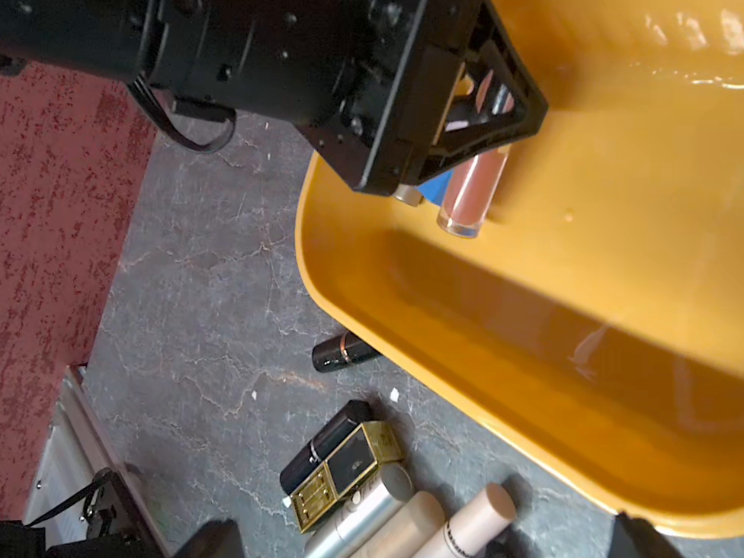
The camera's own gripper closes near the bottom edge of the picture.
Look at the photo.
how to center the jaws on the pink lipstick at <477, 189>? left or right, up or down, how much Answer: Go 2.8cm to the right and 0.1cm up.
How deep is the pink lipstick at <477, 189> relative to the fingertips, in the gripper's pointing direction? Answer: 18.6cm or so.
